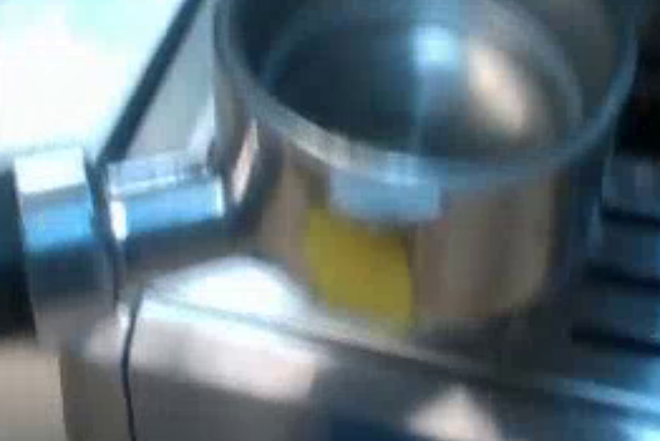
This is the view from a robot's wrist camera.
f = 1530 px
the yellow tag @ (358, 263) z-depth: 22.7 cm
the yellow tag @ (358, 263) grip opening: 1.6 cm
